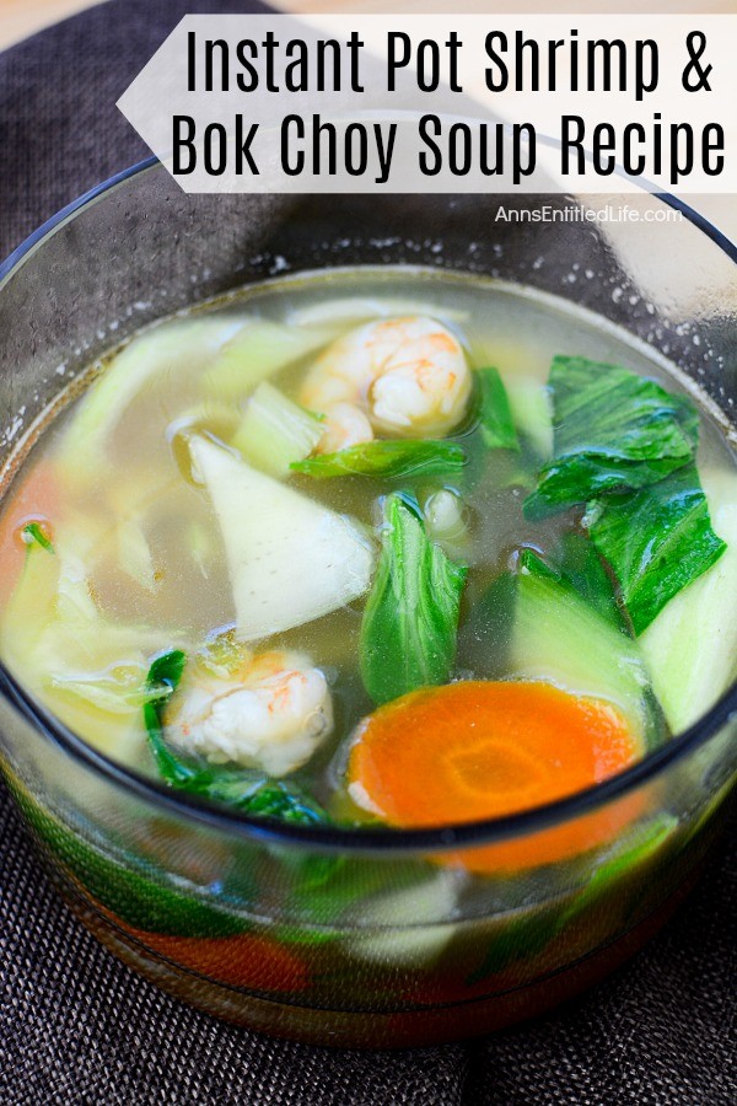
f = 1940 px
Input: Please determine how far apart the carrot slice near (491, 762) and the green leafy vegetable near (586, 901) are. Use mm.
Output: about 27 mm
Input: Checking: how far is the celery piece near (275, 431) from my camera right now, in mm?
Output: about 392 mm
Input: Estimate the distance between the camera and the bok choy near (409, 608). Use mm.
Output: about 353 mm
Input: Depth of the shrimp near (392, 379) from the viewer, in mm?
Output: about 391 mm
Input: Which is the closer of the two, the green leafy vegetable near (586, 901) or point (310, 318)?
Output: the green leafy vegetable near (586, 901)
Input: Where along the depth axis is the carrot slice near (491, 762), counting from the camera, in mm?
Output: about 322 mm
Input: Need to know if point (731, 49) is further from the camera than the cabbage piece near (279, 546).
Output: yes
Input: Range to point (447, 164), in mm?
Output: about 419 mm
